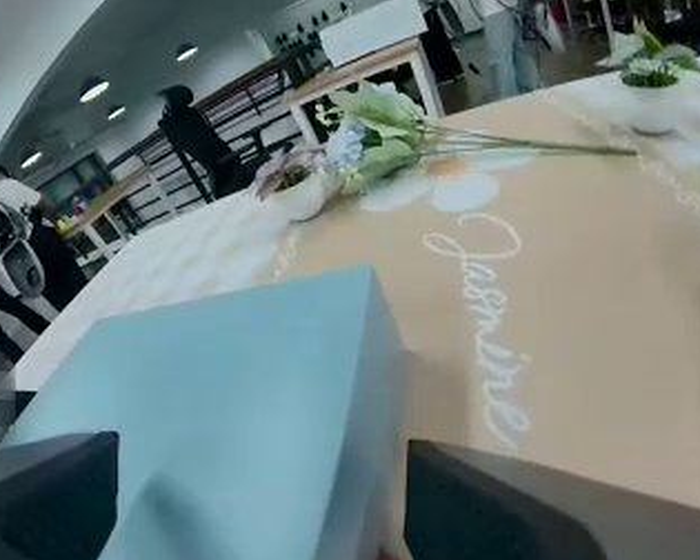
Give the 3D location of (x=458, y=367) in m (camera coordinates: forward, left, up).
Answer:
(0.170, -0.056, -0.043)

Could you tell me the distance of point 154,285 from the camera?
38.9cm

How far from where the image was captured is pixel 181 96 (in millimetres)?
1742

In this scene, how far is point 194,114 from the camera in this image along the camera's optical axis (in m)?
1.898

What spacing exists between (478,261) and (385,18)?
2.081m

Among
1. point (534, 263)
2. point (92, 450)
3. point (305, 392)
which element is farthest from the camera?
point (534, 263)

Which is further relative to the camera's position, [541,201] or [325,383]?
[541,201]

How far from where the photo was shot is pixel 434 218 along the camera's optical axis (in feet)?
0.912

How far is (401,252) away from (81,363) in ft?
0.816

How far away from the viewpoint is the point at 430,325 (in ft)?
0.648

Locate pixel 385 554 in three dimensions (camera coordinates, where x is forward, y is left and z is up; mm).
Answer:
(113, -19, -105)

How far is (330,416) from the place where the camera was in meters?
0.103

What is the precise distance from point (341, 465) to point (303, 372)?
3.7 centimetres

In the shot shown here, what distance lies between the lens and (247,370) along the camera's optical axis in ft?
0.423

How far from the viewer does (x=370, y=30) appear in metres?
1.748

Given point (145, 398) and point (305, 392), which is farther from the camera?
point (145, 398)

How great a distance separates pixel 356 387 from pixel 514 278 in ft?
0.442
